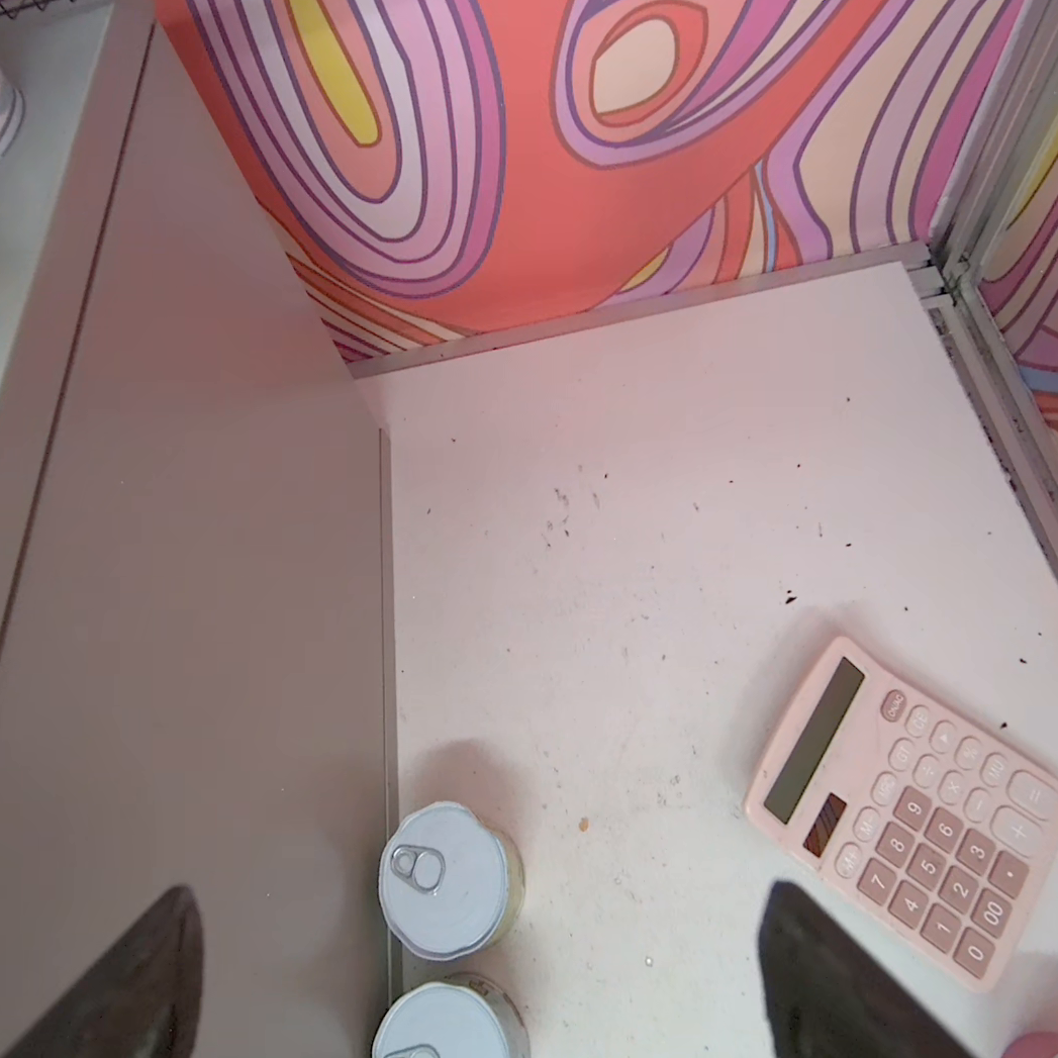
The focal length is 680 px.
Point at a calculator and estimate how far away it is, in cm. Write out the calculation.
Pixel: (923, 816)
Edges: (852, 900), (975, 722)
Apparent size = sqrt((975 - 852)**2 + (900 - 722)**2) = 216 px
Real size ~ 12.0 cm
Depth = focal length * real size / apparent size = 680 * 12.0 / 216 = 37.8 cm
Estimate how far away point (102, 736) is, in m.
0.20
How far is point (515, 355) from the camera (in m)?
0.61
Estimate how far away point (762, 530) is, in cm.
48.9
